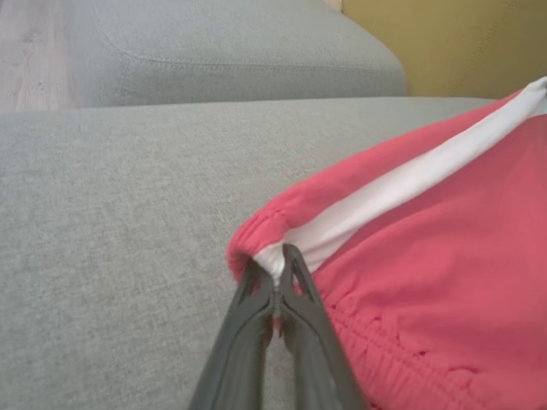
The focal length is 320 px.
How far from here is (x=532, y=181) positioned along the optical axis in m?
0.205

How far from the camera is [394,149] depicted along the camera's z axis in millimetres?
149

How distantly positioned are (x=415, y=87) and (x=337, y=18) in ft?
0.733

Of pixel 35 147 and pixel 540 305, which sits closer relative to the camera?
pixel 540 305

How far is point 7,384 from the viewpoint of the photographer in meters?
0.098

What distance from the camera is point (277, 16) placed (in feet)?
1.835

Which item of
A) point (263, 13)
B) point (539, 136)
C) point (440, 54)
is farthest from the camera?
point (440, 54)

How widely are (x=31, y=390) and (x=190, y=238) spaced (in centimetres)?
8.2

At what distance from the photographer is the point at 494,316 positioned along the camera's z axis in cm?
12.9

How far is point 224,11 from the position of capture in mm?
513

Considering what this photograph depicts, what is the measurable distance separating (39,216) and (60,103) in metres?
0.903

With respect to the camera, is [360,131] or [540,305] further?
[360,131]

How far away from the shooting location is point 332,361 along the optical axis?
0.206ft

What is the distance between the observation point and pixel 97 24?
455 millimetres

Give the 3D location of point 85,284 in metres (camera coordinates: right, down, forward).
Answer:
(-0.077, 0.033, 0.128)

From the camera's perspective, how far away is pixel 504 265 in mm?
151

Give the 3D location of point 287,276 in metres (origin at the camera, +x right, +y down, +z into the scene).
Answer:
(0.004, 0.020, 0.087)

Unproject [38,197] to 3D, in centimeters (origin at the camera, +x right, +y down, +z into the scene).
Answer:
(-11.7, -0.4, 15.7)

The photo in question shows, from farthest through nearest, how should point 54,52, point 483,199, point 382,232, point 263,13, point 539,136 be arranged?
point 54,52 → point 263,13 → point 539,136 → point 483,199 → point 382,232

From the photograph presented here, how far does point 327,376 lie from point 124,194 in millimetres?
146

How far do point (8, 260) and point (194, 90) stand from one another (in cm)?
35.4

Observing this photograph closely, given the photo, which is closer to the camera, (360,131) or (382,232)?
(382,232)

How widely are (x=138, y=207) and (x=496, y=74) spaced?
28.64 inches
